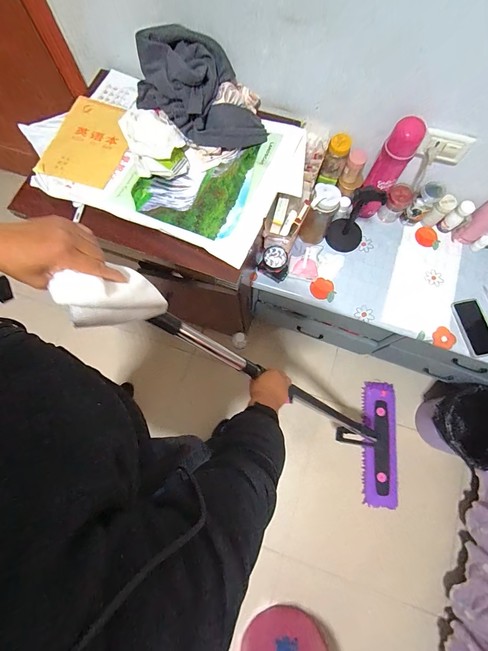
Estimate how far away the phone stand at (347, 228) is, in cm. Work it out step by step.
Edge pixels: (374, 187), (334, 250)
True span ~ 20.8 cm
Span in the image = sqrt((374 - 334)**2 + (250 - 187)**2) = 75 px
Focal length ~ 300 px
Distance = focal length * true span / span in the image = 300 * 20.8 / 75 = 83.2 cm
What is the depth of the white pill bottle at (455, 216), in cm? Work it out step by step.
Edge pixels: (440, 231), (473, 202)
True span ~ 13.5 cm
Span in the image = sqrt((473 - 440)**2 + (231 - 202)**2) = 44 px
Distance = focal length * true span / span in the image = 300 * 13.5 / 44 = 92.0 cm
